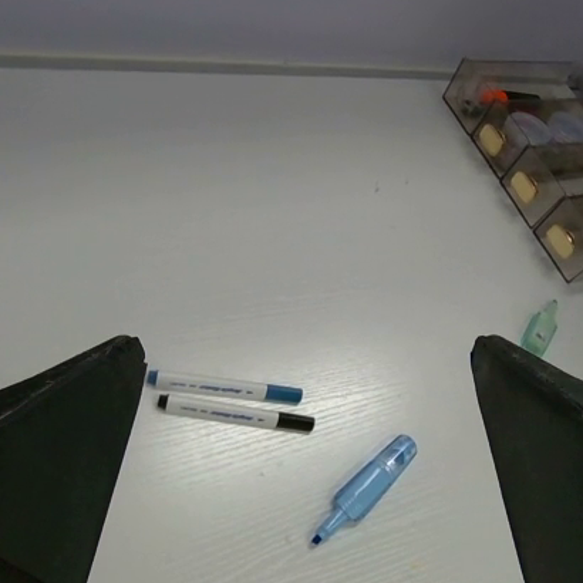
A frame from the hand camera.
Give me the range from the camera to the light blue highlighter. Report lengths in cm. 42.2 cm
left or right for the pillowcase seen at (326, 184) The camera can't see the pillowcase from here.
What left-right shift would put the TCP in line with the black-capped pen seen at (236, 413)? Report lengths in cm. 6.4 cm left
